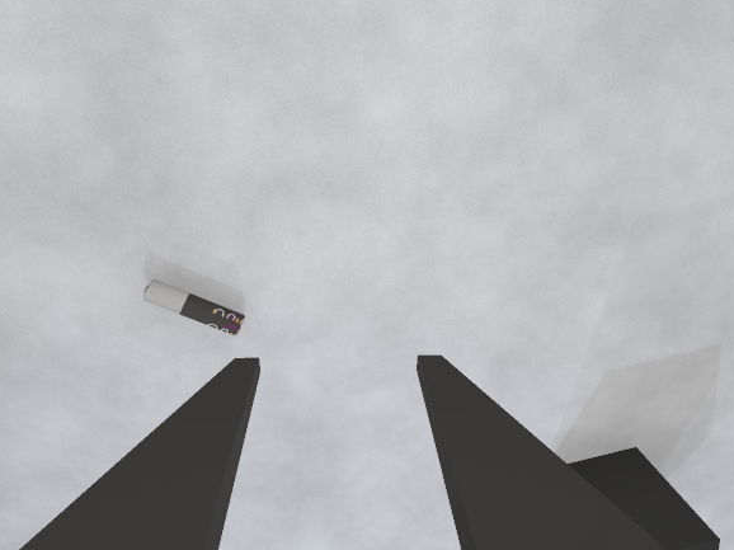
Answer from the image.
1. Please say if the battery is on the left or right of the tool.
Left.
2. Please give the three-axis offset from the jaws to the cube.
0.165 metres to the right, then 0.147 metres down, then 0.064 metres forward.
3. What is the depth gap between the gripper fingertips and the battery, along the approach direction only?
~0.085 metres.
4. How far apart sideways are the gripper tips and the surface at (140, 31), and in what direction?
0.074 metres to the left.
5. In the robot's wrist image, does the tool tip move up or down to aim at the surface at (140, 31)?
Up.
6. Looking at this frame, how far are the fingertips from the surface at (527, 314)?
~0.149 metres.
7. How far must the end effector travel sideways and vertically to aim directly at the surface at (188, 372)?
0.077 metres to the left, then 0.075 metres down.
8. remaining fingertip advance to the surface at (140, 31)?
~0.100 metres.
